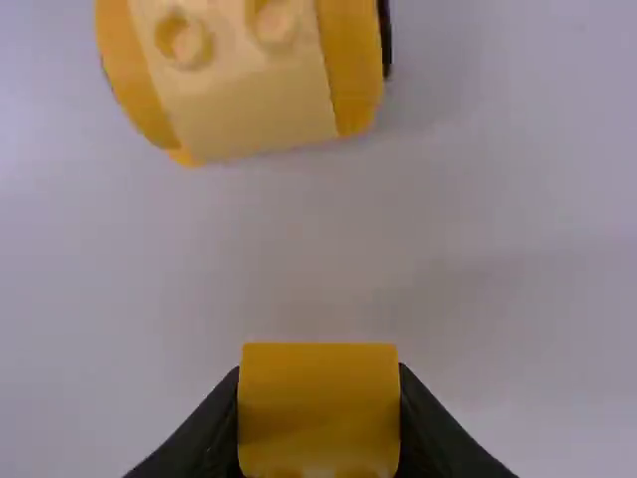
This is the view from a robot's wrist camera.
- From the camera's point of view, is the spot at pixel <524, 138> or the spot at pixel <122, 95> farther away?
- The spot at pixel <524, 138>.
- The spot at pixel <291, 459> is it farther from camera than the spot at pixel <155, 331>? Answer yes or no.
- No.
